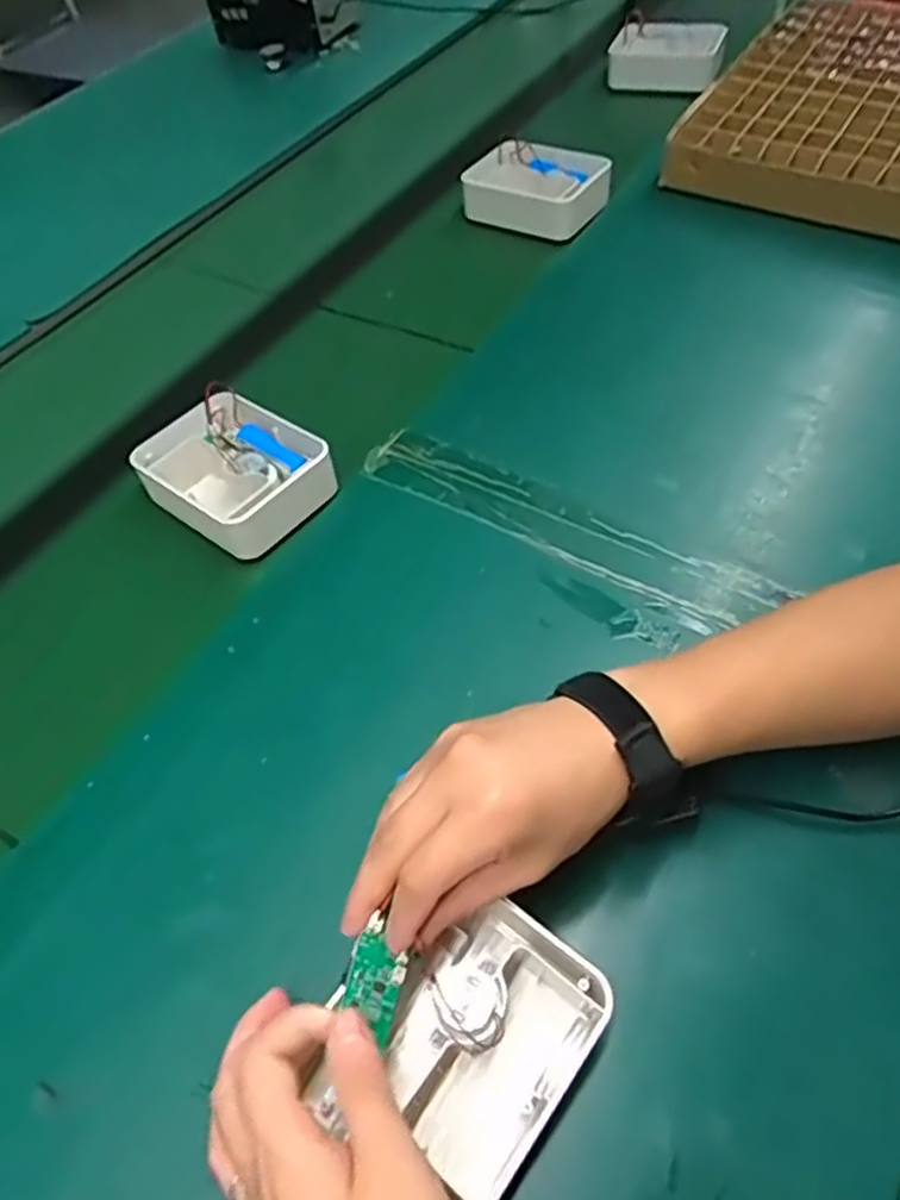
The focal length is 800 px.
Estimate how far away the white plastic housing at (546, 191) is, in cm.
81.6
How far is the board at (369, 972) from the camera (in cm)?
33.9
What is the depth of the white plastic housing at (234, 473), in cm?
59.2
